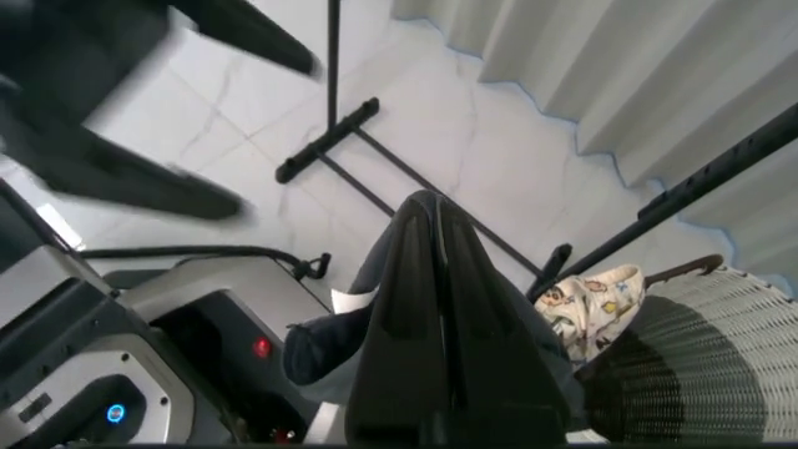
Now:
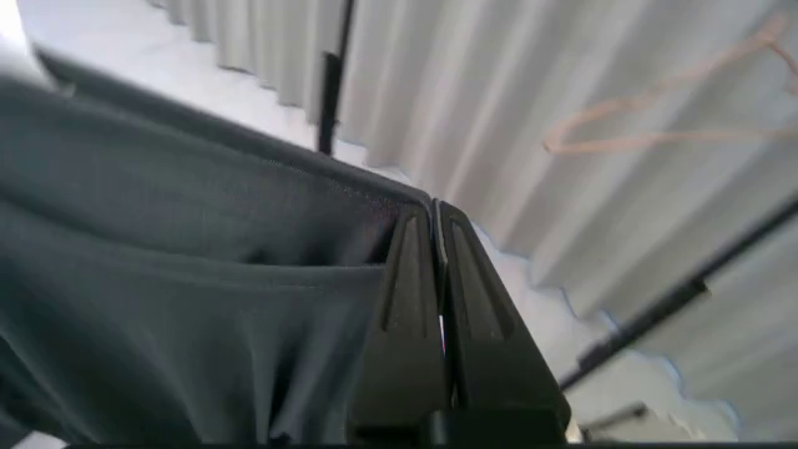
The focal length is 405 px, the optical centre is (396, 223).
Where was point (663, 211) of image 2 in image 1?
[762, 45]
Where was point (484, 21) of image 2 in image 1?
out of view
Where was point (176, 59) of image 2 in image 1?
out of view
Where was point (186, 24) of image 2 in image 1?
out of view
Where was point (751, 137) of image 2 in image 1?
out of view
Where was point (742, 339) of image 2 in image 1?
out of view
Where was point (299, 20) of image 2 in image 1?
out of view
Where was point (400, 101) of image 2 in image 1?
out of view
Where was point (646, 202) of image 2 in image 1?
[739, 35]
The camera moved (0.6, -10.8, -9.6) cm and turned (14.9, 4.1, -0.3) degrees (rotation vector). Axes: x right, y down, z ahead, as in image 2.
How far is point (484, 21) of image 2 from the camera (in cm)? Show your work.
Same point in image 1: out of view, so can't triangulate
Depth: about 118.1 cm
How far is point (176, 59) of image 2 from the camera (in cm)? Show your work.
Same point in image 1: out of view, so can't triangulate
Depth: about 194.0 cm
